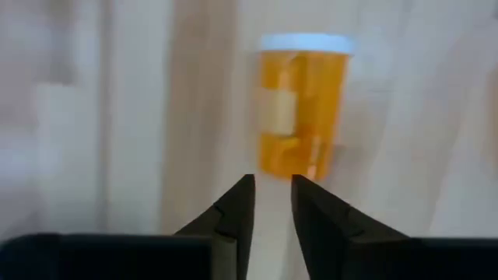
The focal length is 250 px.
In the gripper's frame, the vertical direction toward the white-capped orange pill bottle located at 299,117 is up.
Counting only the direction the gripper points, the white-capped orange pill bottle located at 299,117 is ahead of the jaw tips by 3.2 centimeters.
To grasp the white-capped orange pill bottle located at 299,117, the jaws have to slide right.
